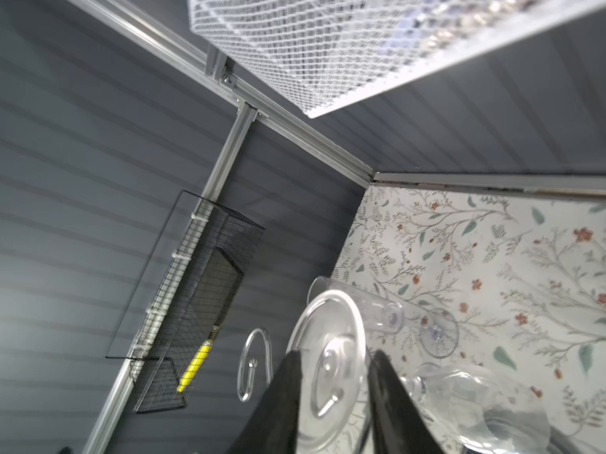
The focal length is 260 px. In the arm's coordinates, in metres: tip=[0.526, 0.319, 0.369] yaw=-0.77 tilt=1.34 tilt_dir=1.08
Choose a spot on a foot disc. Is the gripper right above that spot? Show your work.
Foot disc: at (327, 361)
Going straight down, the gripper lands at: (601, 431)
Error right in the picture ≈ -0.041 m
Error up in the picture ≈ 0.015 m
Picture right, in the arm's axes = (cos(yaw), sin(yaw)) = (cos(-0.77), sin(-0.77)) = (0.718, -0.696)
Picture up, in the arm's axes = (-sin(yaw), cos(yaw)) = (0.696, 0.718)
Move = error right × picture right + error up × picture up = -0.041 × (0.718, -0.696) + 0.015 × (0.696, 0.718) = (-0.019, 0.039) m
New position = tip + move = (0.526, 0.319) + (-0.019, 0.039) = (0.507, 0.358) m
Distance to move = √((-0.019)² + 0.039²) = 0.043 m
Lined up (within 0.02 m)? 0.043 ≥ 0.02, so no
